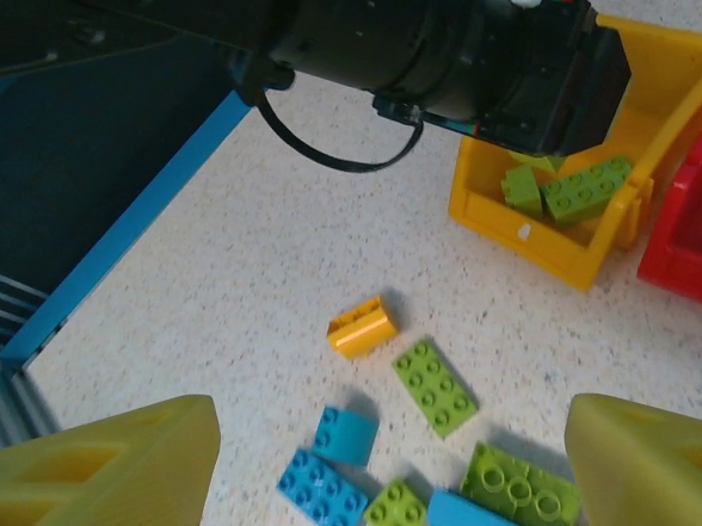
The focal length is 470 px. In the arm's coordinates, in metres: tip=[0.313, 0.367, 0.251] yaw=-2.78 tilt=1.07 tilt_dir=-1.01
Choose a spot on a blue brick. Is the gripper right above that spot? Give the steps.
Blue brick: at (449, 508)
Where the gripper would land: (520, 499)
Offset right in the image ≈ -0.039 m
Offset up in the image ≈ -0.004 m
Image right, in the arm's axes = (cos(yaw), sin(yaw)) = (cos(-2.78), sin(-2.78)) = (-0.935, -0.354)
Image up, in the arm's axes = (-sin(yaw), cos(yaw)) = (0.354, -0.935)
Move = offset right × image right + offset up × image up = -0.039 × (-0.935, -0.354) + (-0.004) × (0.354, -0.935) = (0.035, 0.018) m
Goal = tip + move = (0.313, 0.367) + (0.035, 0.018) = (0.348, 0.385) m
Distance to move = √(0.035² + 0.018²) = 0.039 m
Lined up (within 0.02 m)? 0.039 ≥ 0.02, so no
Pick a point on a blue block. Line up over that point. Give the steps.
Blue block: at (346, 435)
Where the gripper would land: (520, 499)
Offset right in the image ≈ -0.108 m
Offset up in the image ≈ 0.042 m
Image right, in the arm's axes = (cos(yaw), sin(yaw)) = (cos(-2.78), sin(-2.78)) = (-0.935, -0.354)
Image up, in the arm's axes = (-sin(yaw), cos(yaw)) = (0.354, -0.935)
Move = offset right × image right + offset up × image up = -0.108 × (-0.935, -0.354) + 0.042 × (0.354, -0.935) = (0.116, -0.001) m
Goal = tip + move = (0.313, 0.367) + (0.116, -0.001) = (0.429, 0.366) m
Distance to move = √(0.116² + (-0.001)²) = 0.116 m
Lined up to begin with (within 0.02 m)? 0.116 ≥ 0.02, so no
